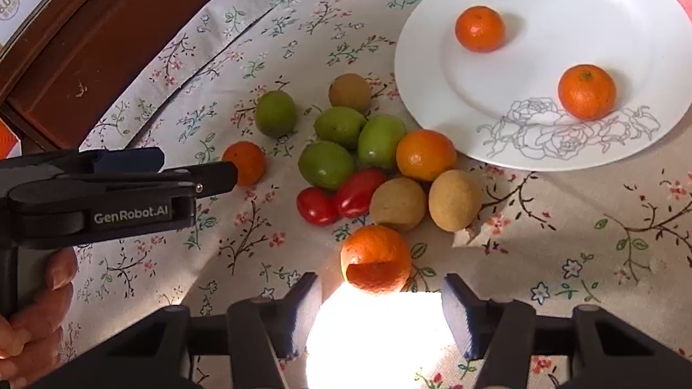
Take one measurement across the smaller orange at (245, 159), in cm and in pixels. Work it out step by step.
Actual size: about 3.0 cm
Endpoints: (235, 142), (258, 181)
Size in the image = sqrt((258 - 235)^2 + (181 - 142)^2) = 45 px
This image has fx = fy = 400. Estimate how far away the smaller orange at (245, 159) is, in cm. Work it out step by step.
Depth = focal length * actual size / size in the image = 400 * 3.0 / 45 = 26.7 cm
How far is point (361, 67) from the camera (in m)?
0.289
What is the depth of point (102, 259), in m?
0.283
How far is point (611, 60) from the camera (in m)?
0.207
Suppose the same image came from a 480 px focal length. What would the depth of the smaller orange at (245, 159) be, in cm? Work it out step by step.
Depth = focal length * actual size / size in the image = 480 * 3.0 / 45 = 32.0 cm
